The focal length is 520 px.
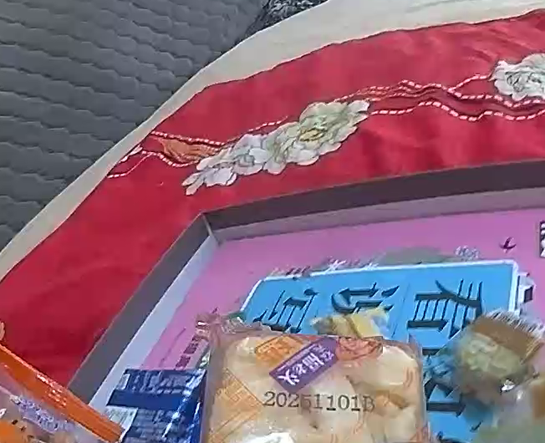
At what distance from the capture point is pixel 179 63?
1094 mm

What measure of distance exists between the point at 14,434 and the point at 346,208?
24.9cm

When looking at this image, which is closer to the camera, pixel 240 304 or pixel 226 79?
pixel 240 304

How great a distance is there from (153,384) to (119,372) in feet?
0.214

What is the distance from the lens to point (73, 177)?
2.830 ft

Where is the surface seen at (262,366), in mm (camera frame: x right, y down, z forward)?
(-2, 31, 106)

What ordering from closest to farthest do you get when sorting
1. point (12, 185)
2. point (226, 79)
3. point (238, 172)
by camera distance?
point (238, 172) < point (12, 185) < point (226, 79)

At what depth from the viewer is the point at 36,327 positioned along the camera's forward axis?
1.412 ft

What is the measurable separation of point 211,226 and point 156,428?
0.651ft

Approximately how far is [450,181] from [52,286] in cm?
37.2

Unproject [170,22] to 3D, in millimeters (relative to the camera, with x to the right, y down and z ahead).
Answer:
(-233, -460, 1094)

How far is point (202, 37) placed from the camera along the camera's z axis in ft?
3.797

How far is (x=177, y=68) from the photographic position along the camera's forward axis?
3.563 ft

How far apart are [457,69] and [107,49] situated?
0.732 m

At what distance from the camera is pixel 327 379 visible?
0.103 meters

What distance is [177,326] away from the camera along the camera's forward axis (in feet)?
1.121

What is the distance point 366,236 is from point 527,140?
0.453 ft

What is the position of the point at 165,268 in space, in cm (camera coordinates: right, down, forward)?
(-7.8, 3.3, 36.9)

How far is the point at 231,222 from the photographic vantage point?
1.304ft

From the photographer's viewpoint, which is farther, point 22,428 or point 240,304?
point 240,304

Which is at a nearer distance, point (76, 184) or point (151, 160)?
point (151, 160)

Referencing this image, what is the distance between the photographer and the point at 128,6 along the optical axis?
1019 millimetres

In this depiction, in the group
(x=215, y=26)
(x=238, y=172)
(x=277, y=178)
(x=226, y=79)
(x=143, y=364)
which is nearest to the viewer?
(x=143, y=364)
